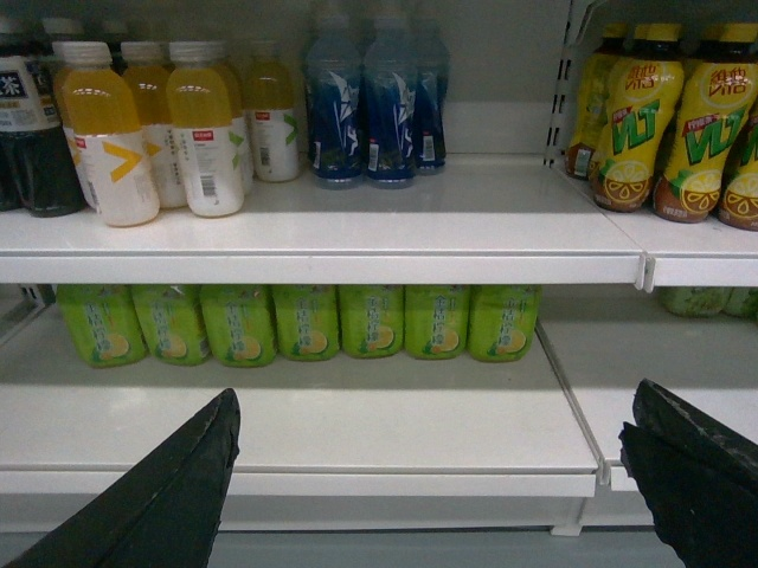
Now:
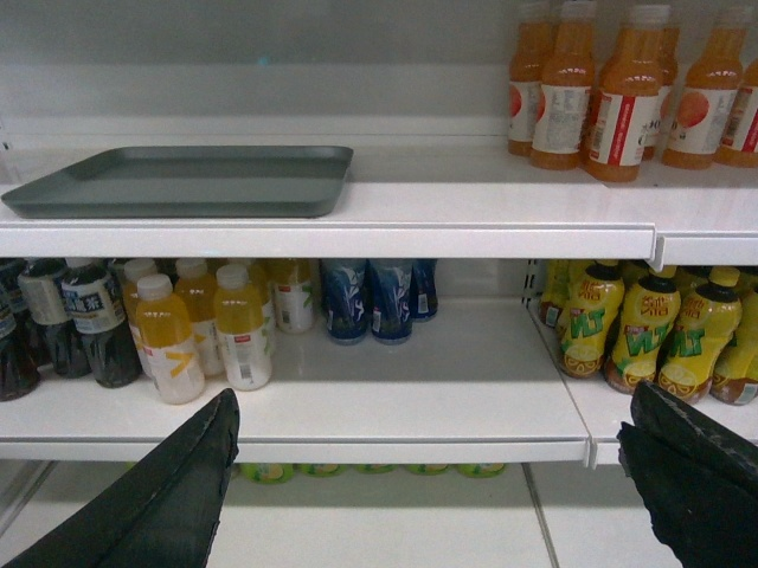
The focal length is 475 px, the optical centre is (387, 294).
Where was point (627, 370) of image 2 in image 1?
[685, 186]
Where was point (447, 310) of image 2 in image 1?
[456, 167]
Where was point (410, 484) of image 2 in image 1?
[414, 368]
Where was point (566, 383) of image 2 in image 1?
[607, 214]
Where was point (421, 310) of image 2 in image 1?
[426, 157]
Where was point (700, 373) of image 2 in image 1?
out of view
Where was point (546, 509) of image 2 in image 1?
[578, 391]
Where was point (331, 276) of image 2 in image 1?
[318, 90]
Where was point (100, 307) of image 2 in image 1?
[21, 93]
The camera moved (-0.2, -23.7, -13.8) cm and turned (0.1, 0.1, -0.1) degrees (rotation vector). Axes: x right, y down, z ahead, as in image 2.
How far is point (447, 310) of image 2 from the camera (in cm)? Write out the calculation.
Match in image 1: (456, 167)
Lens distortion: small
With the camera's turn undone = (456, 167) rotated by (-0.1, -0.1, 0.1) degrees = (455, 168)
Shift in y = 168 - 310 = -142 px
Pixels from centre = 168 - 294 = -126 px
Depth = (focal length × move down - pixels from centre × move ahead) / shift = (475 × (-23.7) - (-126) × (-13.8)) / (-142) = (-11257.5 - 1738.8) / (-142) = -12996.3 / (-142) = 91.5 cm
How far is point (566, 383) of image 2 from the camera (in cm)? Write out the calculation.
Match in image 1: (607, 214)
Lens distortion: small
With the camera's turn undone = (607, 214) rotated by (-0.1, -0.1, 0.1) degrees = (606, 215)
Shift in y = 215 - 383 = -168 px
Pixels from centre = 215 - 294 = -79 px
Depth = (focal length × move down - pixels from centre × move ahead) / shift = (475 × (-23.7) - (-79) × (-13.8)) / (-168) = (-11257.5 - 1090.2) / (-168) = -12347.7 / (-168) = 73.5 cm
